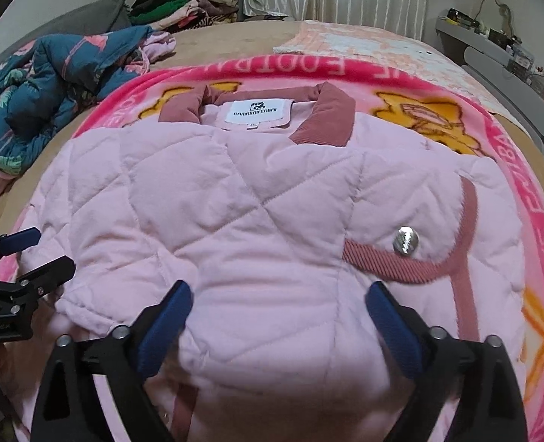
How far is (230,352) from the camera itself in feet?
0.273

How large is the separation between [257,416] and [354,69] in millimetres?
454

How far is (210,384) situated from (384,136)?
0.244 meters

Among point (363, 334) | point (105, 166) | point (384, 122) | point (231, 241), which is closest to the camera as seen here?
point (363, 334)

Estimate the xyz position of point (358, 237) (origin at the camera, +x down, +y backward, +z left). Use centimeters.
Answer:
(0.8, -11.0, -4.3)

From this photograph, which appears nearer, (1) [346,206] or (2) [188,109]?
(1) [346,206]

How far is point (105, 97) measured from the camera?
45.9cm

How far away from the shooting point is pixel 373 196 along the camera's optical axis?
11.4 cm

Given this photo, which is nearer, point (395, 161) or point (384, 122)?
point (395, 161)

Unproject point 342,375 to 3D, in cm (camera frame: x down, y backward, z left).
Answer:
(6.3, -7.6, -2.8)

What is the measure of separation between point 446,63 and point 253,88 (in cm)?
86.9

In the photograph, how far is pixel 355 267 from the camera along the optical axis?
10.5 centimetres

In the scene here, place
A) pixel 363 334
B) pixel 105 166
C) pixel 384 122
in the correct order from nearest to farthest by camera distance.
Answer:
pixel 363 334 < pixel 105 166 < pixel 384 122

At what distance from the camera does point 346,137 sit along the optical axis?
0.199 meters

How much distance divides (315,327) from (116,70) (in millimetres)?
806

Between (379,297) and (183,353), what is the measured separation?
0.285 ft

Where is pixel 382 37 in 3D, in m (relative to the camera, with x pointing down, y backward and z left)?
(-0.849, -0.728, -0.499)

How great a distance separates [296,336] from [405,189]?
9.3 cm

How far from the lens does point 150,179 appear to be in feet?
0.412

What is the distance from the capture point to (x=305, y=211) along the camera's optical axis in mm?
114

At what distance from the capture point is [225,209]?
11.5 cm

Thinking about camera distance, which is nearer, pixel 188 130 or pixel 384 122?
pixel 188 130

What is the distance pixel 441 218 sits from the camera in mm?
98
